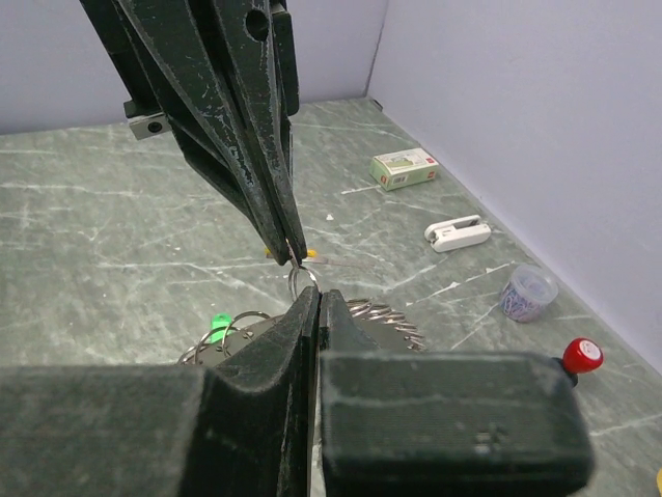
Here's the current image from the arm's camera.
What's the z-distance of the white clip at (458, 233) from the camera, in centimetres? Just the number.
60.5

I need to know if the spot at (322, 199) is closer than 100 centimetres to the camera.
Yes.

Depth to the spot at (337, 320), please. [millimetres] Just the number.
107

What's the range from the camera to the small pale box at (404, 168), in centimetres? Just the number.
68.6

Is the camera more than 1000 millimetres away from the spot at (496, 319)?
No.

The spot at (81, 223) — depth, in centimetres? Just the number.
53.3

